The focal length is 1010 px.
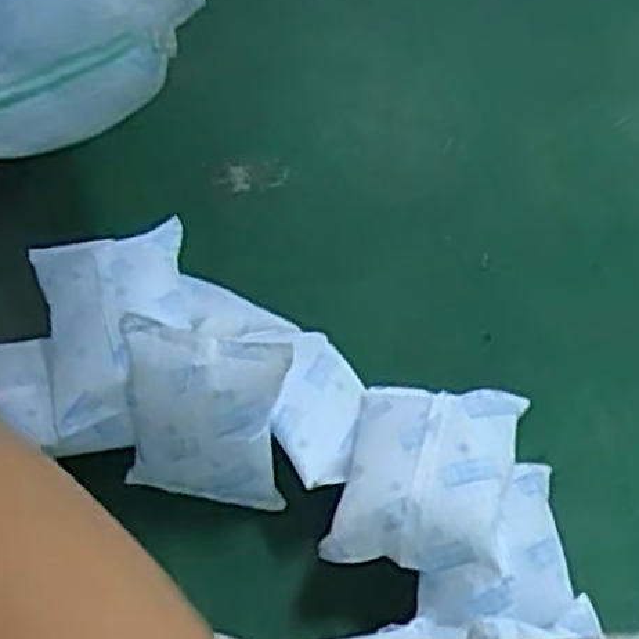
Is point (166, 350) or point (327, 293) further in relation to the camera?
point (327, 293)

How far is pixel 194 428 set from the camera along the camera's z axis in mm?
694

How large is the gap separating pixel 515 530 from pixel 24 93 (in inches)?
17.04

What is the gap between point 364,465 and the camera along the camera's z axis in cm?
70.1

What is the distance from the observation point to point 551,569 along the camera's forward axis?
2.243 ft

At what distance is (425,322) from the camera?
0.882 m

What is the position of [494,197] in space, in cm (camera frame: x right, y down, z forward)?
(23.5, -16.4, 138.7)

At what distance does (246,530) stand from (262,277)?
252mm

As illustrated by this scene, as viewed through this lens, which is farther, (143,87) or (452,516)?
(143,87)

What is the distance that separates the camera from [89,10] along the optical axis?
27.51 inches

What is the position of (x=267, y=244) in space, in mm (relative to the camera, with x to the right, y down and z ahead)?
(-47, -67, 912)

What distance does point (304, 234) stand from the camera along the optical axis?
916 mm

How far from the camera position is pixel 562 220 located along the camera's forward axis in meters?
1.439

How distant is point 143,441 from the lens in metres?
0.718

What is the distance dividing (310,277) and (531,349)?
0.662ft

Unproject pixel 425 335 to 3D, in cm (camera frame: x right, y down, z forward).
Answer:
(9.1, 1.4, 88.2)

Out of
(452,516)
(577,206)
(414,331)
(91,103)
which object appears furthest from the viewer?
(577,206)

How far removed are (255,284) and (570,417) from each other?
0.961ft

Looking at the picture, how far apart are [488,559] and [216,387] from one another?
21.2 cm

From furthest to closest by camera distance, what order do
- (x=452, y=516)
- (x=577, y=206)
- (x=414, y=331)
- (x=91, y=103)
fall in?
(x=577, y=206)
(x=414, y=331)
(x=91, y=103)
(x=452, y=516)

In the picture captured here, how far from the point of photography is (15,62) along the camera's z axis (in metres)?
0.699

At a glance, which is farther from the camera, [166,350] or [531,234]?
[531,234]

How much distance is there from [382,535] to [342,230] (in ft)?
0.997
